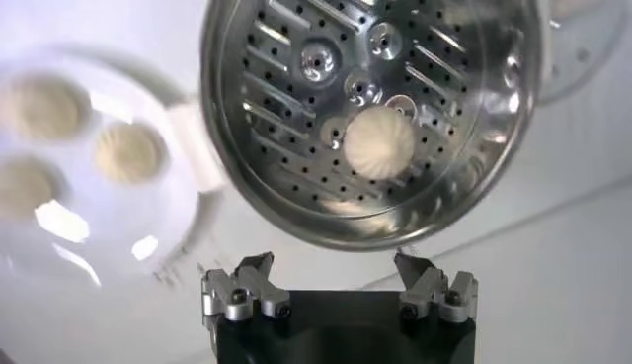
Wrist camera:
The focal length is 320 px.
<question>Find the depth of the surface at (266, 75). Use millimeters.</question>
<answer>328 mm.</answer>
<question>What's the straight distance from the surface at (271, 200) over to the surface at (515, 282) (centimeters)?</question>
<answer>40.1 cm.</answer>
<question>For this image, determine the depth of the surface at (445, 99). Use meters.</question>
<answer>0.357 m.</answer>
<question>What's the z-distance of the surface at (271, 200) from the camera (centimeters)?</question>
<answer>32.6 cm.</answer>
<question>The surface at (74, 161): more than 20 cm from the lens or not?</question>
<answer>Yes.</answer>
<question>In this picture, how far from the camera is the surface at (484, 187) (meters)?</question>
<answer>0.315 m.</answer>
